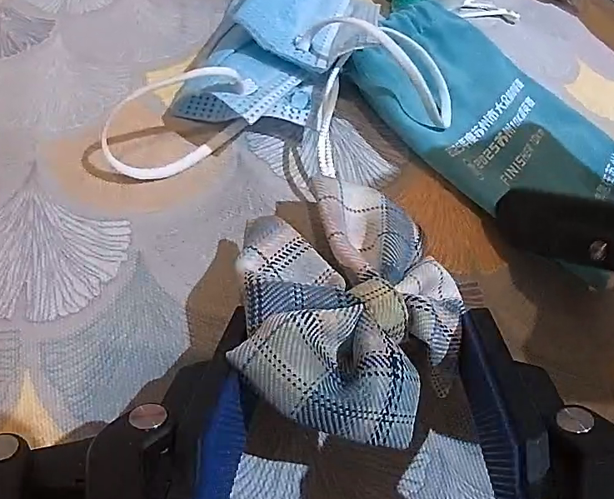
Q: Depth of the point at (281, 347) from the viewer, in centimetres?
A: About 10 cm.
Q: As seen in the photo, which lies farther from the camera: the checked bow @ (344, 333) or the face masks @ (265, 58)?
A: The face masks.
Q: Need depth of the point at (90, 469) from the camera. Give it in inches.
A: About 3 in.
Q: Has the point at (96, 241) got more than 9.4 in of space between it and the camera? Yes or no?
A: No.
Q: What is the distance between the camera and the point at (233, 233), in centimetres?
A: About 14 cm.
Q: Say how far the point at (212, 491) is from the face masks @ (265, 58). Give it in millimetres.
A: About 130 mm.
